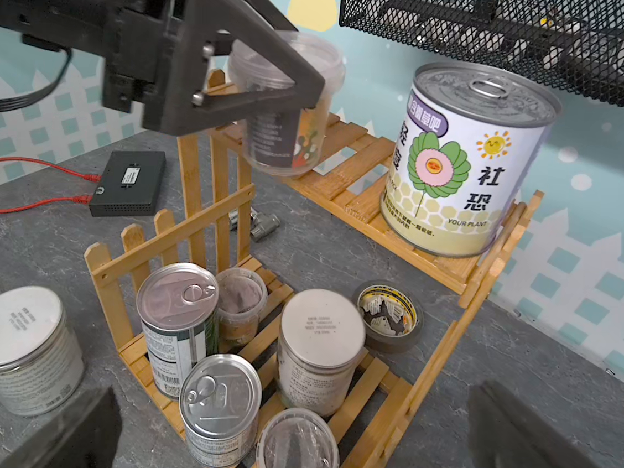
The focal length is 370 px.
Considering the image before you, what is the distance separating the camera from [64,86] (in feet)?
2.249

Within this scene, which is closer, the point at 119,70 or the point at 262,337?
the point at 119,70

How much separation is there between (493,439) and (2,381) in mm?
432

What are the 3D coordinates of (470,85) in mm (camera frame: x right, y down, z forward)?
(88, -78, 208)

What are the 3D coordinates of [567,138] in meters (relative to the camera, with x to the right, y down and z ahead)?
(0.322, -0.115, 0.480)

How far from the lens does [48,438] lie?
0.246 ft

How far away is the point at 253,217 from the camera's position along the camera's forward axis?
2.101ft

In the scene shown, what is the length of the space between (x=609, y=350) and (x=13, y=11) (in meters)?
0.745

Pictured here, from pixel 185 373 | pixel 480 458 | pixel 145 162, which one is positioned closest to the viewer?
pixel 480 458

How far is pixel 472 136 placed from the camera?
0.594 feet

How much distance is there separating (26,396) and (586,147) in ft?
2.245

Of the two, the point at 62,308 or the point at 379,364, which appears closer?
the point at 62,308

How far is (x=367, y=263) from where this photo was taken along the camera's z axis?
0.624 meters

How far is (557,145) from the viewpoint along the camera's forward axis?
0.491 m

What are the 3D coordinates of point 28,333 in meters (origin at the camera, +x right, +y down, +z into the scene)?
(-0.274, 0.088, 0.351)

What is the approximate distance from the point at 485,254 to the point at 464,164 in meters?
0.070

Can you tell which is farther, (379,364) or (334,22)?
(334,22)

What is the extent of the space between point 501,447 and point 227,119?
0.547 ft

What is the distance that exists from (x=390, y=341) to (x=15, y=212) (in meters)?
0.624

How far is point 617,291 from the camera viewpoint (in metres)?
0.529

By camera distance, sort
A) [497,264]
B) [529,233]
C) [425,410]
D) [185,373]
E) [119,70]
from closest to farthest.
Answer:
[119,70] → [497,264] → [185,373] → [425,410] → [529,233]

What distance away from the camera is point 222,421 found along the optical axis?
0.342m

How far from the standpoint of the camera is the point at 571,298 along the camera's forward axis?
57.2 centimetres
